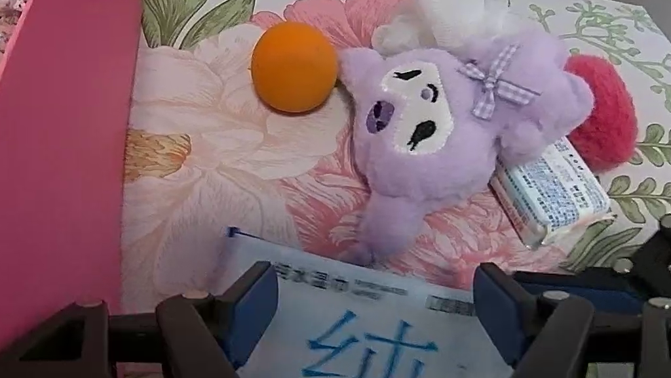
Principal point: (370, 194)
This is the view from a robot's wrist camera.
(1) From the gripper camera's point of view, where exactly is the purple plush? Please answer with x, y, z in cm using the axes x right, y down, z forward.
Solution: (2.6, -1.6, 19.0)
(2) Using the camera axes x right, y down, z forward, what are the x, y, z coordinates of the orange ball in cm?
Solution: (-3.4, -4.4, 21.3)
